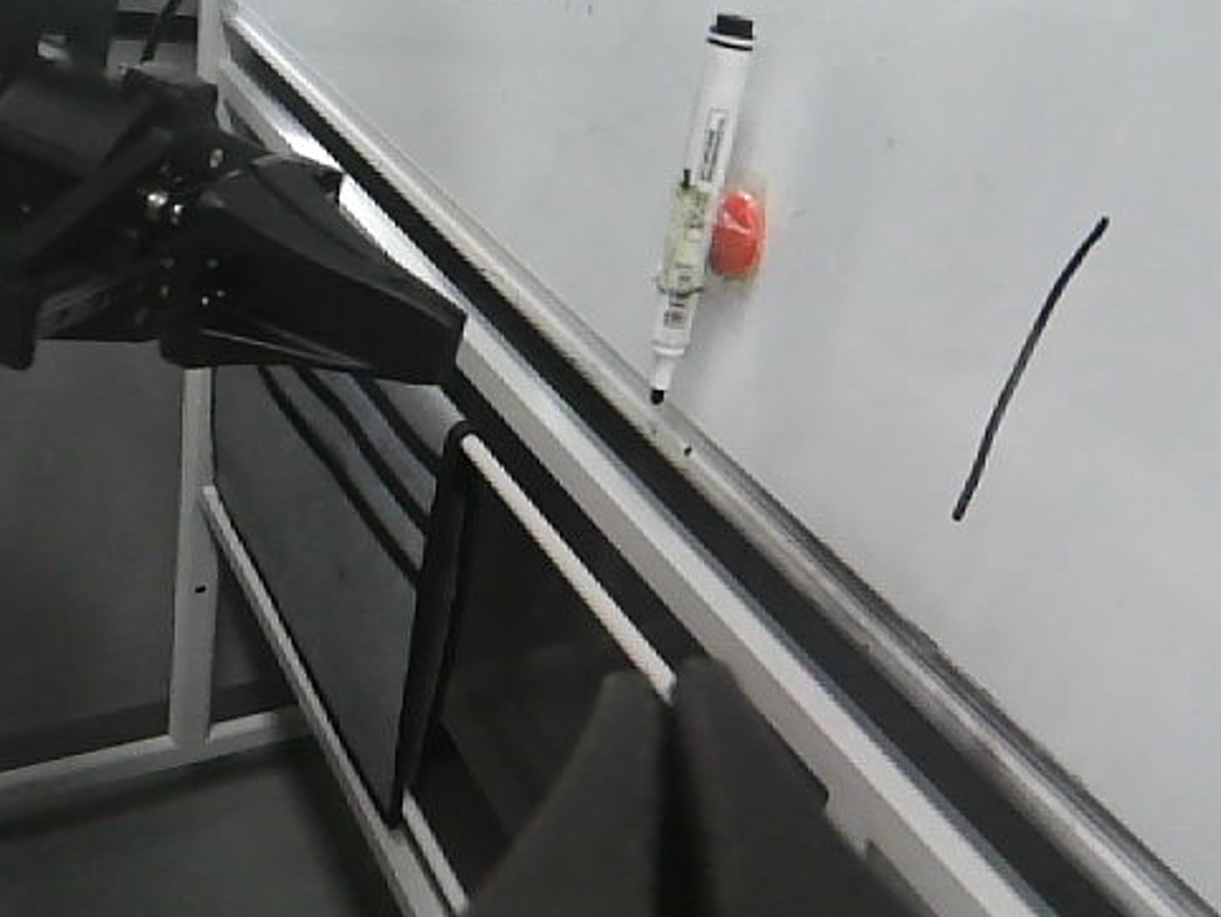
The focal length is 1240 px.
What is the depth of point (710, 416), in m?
0.454
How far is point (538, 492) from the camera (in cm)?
58.2
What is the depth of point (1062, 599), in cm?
32.9
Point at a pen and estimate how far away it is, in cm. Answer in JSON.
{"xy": [723, 84], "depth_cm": 41.7}
